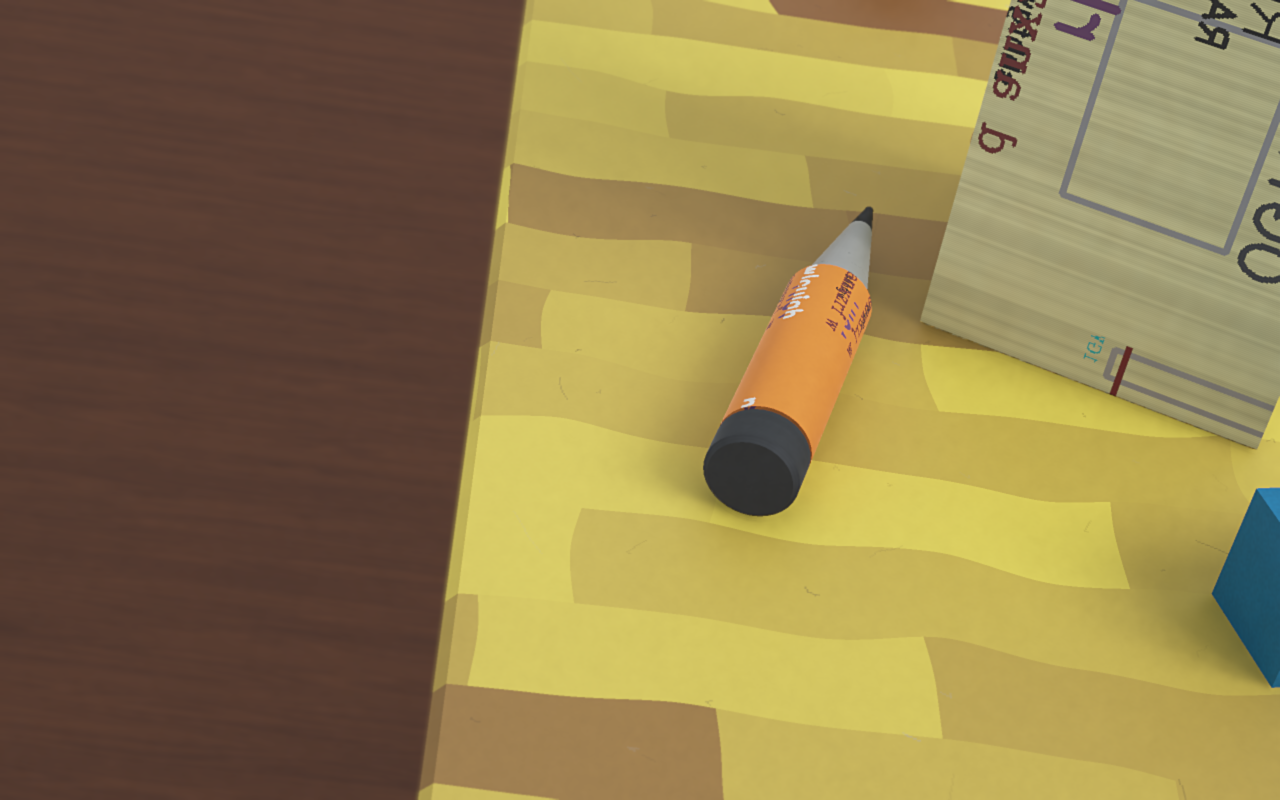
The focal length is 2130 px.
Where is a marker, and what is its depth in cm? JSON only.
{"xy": [793, 379], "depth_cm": 38.3}
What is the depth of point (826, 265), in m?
0.41
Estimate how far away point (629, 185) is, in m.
0.46
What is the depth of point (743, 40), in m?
0.52
